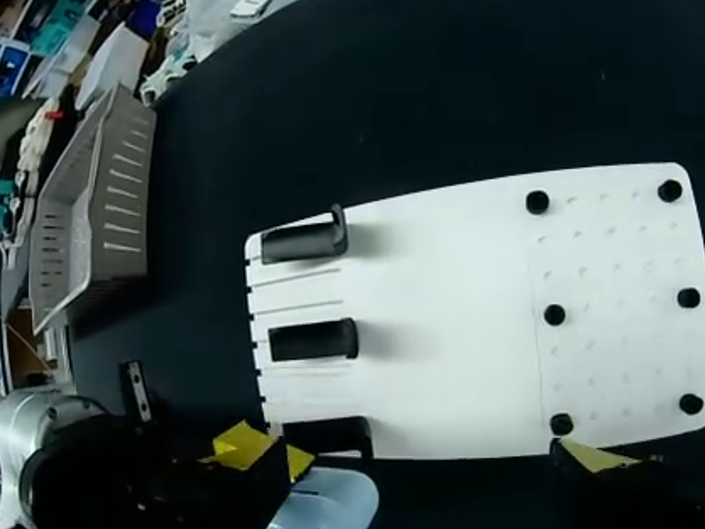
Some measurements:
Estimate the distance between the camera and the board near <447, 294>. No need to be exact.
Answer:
19 centimetres
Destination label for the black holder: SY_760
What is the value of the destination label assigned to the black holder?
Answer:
The destination label for the black holder is SY_760.
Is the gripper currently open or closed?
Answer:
The gripper is open.
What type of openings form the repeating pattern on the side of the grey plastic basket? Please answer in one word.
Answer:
Slots
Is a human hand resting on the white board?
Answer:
No, there is none.
